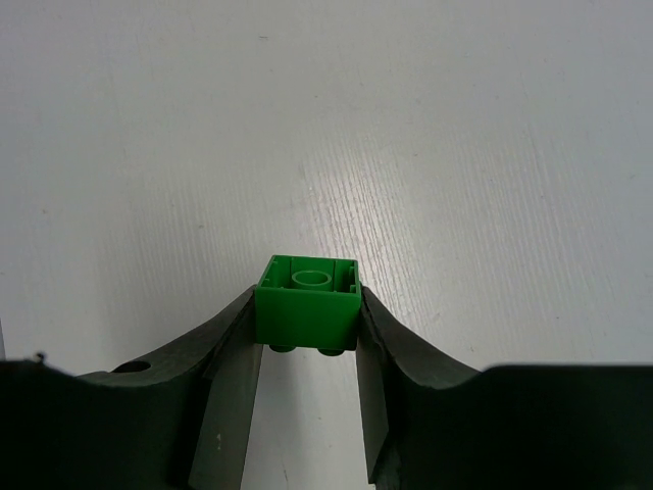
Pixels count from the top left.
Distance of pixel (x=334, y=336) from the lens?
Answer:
~4.8 inches.
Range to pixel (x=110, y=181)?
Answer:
~10.5 inches.
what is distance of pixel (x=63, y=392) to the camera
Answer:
~1.5 inches.
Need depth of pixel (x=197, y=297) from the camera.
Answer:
~10.4 inches.
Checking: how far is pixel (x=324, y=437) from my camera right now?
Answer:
~10.3 inches.
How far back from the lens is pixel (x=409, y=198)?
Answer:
~11.2 inches.
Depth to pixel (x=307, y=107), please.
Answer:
~11.2 inches.
